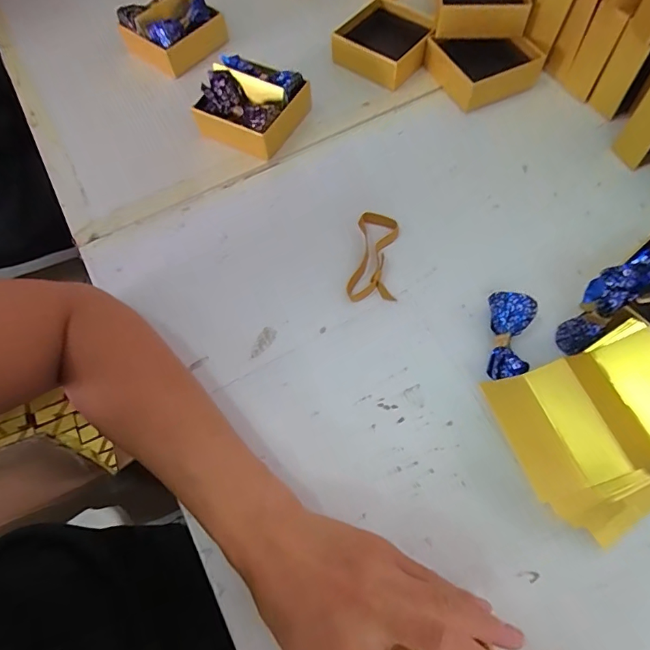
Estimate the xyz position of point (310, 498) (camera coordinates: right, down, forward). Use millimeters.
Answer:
(-10, 123, 321)

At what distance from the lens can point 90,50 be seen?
606mm

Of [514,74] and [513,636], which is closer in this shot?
[513,636]

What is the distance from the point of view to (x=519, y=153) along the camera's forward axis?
0.450 meters

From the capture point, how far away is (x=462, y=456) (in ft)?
1.071

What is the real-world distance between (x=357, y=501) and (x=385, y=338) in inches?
4.96

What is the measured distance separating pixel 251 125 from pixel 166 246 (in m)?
0.139

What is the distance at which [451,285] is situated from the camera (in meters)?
0.387

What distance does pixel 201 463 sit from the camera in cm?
29.0

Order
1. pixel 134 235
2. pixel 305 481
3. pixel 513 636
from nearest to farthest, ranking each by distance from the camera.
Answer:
1. pixel 513 636
2. pixel 305 481
3. pixel 134 235

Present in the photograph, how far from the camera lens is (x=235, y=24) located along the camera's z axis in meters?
0.759

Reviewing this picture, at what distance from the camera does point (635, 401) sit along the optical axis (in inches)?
12.03

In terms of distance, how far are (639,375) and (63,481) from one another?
0.664 m

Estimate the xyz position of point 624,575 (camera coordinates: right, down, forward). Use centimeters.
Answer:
(19.3, 16.1, 29.2)

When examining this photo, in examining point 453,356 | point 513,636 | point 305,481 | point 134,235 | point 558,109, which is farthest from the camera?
point 558,109

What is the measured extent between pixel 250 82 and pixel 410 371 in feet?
1.042

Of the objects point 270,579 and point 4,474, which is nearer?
point 270,579

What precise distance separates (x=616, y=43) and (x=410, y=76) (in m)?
0.191

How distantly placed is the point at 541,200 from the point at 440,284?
0.135 meters

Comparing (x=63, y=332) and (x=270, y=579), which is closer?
(x=270, y=579)

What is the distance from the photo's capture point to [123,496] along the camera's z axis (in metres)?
0.711

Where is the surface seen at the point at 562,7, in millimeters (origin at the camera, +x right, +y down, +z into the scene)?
(233, -311, 443)

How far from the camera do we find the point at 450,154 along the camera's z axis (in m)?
0.451
